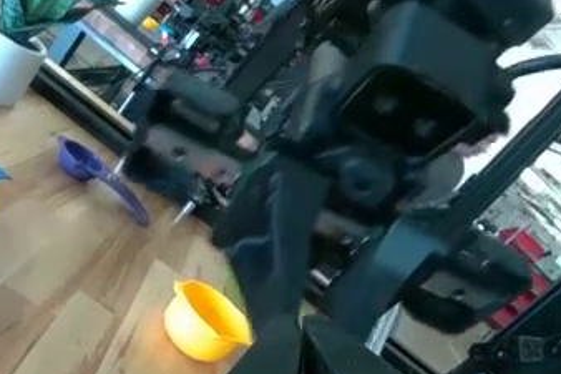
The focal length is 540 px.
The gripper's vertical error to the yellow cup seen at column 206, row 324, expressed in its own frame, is 16 cm down.
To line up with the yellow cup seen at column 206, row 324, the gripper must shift left.
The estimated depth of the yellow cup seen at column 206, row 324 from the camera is 45 cm.
